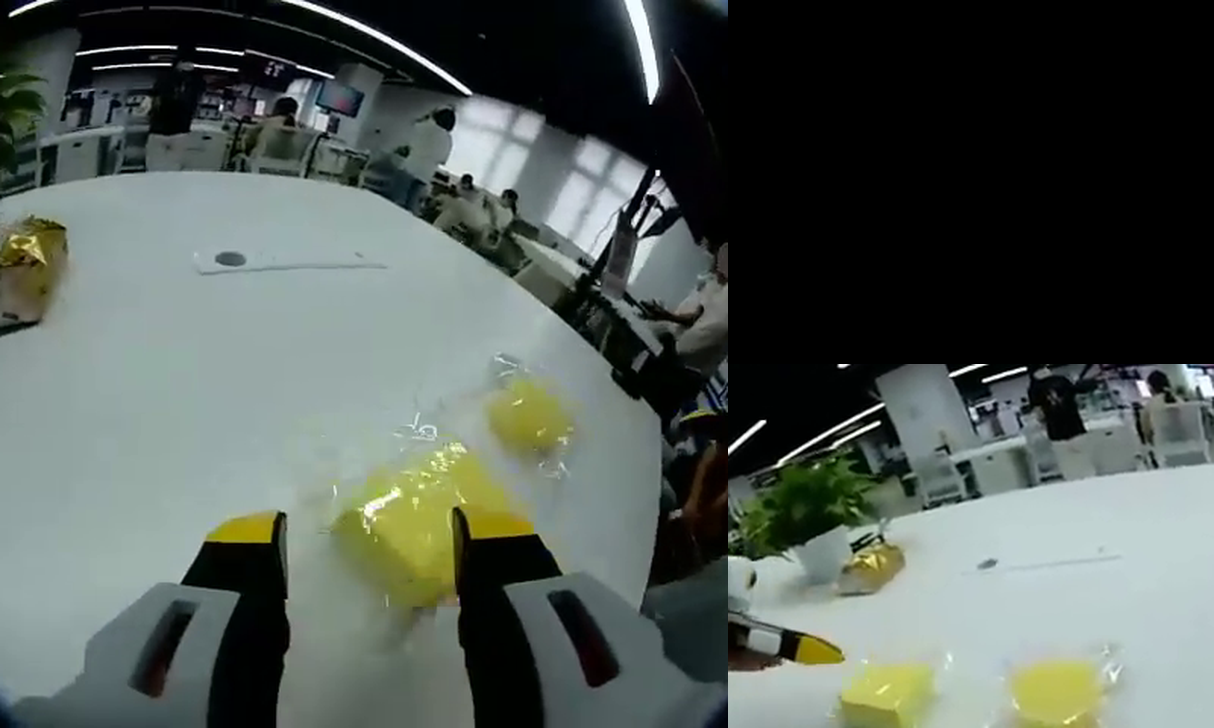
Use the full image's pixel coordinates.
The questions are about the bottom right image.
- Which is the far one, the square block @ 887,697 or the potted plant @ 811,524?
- The potted plant, I'd say.
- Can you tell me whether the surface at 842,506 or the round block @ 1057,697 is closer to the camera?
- The round block @ 1057,697 is nearer.
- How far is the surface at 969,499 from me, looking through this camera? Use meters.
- About 3.467m from the camera.
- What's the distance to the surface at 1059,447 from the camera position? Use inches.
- 109.3in, roughly.
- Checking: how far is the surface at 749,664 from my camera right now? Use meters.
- Somewhere near 0.303m.
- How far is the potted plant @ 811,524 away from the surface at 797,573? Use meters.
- Around 0.404m.
